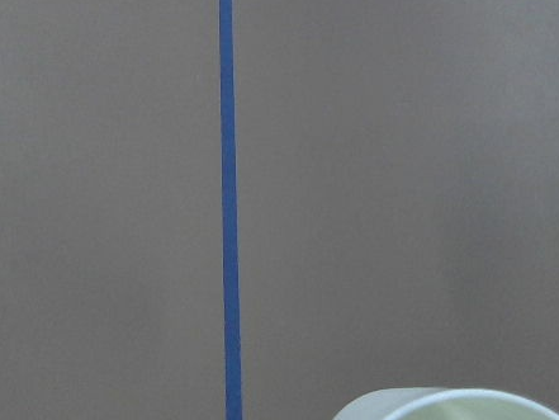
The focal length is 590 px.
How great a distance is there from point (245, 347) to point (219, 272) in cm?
4.9

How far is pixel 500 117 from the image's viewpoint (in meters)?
0.418

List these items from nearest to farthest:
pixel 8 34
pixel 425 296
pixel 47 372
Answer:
1. pixel 47 372
2. pixel 425 296
3. pixel 8 34

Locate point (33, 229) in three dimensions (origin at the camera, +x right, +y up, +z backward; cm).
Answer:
(-15.6, -1.2, -37.5)

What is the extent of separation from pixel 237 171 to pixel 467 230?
157mm

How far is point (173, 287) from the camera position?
0.367 m

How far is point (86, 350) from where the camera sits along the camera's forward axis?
13.87 inches

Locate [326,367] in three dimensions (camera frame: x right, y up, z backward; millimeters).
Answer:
(28, -95, -356)

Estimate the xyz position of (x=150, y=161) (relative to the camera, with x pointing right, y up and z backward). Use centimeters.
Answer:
(-8.6, 3.2, -39.4)

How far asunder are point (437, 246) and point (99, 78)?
10.17 inches

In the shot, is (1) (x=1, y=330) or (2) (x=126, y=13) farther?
(2) (x=126, y=13)

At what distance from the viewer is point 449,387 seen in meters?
0.356

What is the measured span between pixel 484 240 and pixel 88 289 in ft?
0.840

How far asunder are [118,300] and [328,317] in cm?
13.0

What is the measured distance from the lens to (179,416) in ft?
1.124

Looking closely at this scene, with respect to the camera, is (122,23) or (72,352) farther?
(122,23)

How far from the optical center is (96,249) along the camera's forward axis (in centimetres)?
37.3

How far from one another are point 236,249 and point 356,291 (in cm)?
8.1

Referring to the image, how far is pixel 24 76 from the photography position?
0.410m

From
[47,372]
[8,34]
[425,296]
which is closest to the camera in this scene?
[47,372]

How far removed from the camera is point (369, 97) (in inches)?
16.48

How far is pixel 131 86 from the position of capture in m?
0.411
